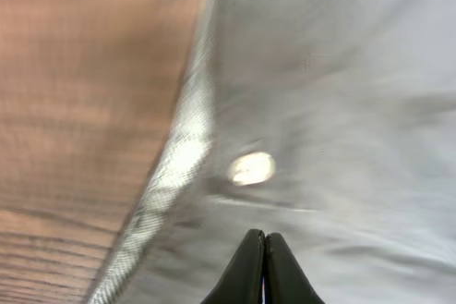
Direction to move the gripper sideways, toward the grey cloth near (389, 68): right.
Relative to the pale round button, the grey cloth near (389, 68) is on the right in the image.
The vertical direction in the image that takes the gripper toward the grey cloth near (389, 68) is up.
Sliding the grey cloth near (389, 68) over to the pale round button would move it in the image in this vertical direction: down.
